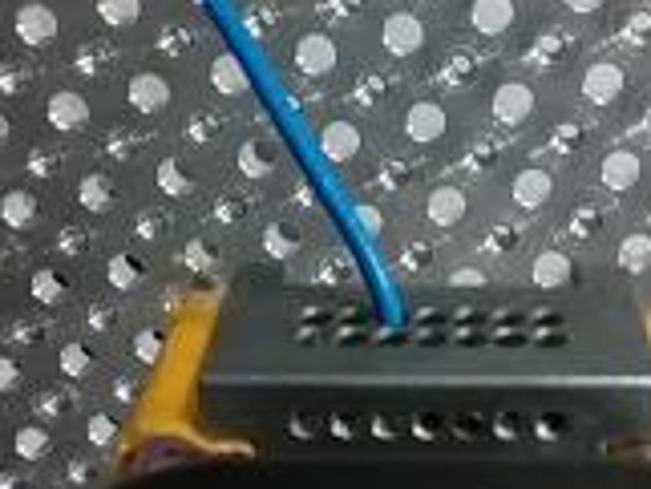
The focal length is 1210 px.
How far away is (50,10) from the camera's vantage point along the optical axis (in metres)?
0.280

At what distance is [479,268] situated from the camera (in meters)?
0.281

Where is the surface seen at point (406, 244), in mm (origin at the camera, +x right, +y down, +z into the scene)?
(19, 0, 282)

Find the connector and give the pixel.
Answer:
(438,345)

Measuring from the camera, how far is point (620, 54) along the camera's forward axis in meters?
0.258

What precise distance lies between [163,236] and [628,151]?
0.111 meters

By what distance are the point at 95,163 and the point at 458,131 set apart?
0.283 feet

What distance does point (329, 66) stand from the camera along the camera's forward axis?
27.2 centimetres

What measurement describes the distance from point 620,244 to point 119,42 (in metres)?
0.123

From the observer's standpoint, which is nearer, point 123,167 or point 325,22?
point 325,22

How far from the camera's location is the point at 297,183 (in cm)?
28.2

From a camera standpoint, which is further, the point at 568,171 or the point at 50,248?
the point at 50,248

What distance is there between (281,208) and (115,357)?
2.37 inches

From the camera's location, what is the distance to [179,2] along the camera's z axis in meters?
0.273

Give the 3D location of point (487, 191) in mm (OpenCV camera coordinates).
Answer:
(37, -12, 274)

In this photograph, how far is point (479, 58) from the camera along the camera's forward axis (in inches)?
10.40

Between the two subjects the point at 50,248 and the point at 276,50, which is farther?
the point at 50,248

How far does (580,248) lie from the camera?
0.275 m
